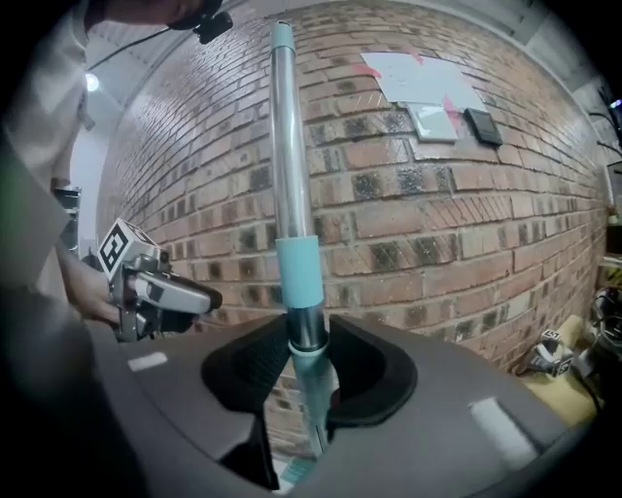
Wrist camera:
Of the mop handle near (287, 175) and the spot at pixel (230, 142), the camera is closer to the mop handle near (287, 175).
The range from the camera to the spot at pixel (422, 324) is 21.8cm.
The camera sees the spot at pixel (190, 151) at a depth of 32.8cm.
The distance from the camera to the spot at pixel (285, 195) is 8.3cm.
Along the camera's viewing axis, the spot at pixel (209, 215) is 31.0cm out.
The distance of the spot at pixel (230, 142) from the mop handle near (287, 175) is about 34.9cm.
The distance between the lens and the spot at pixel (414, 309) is 22.2cm.
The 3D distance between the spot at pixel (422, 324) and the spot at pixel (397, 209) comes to 21.9cm.
